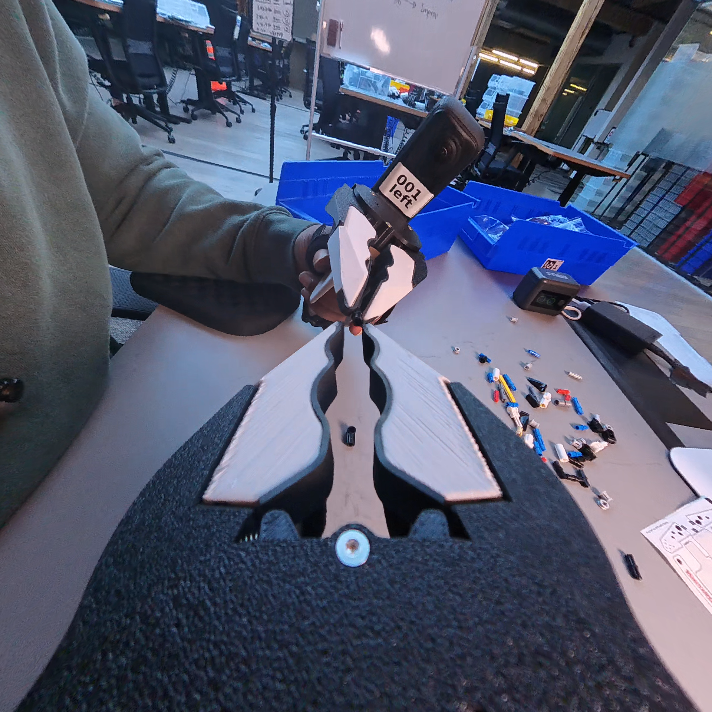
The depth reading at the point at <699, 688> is 18.6 centimeters.
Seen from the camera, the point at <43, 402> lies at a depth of 18.9 centimeters.
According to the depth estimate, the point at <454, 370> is 35.2 centimeters from the camera.
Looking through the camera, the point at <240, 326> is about 31.0 centimeters away.
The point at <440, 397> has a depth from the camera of 9.1 centimeters.
